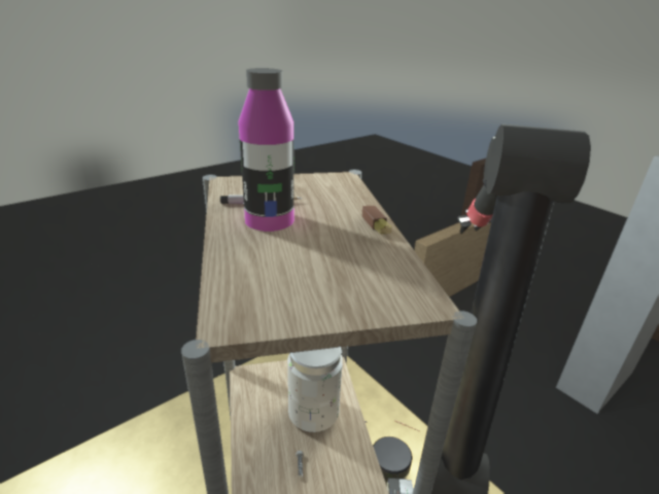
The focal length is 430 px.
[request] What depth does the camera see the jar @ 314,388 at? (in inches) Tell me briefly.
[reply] Looks like 20.9 inches.
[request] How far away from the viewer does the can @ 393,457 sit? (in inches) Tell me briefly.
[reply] Its depth is about 34.2 inches.
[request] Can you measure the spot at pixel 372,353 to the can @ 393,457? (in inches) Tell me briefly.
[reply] Close to 65.3 inches.
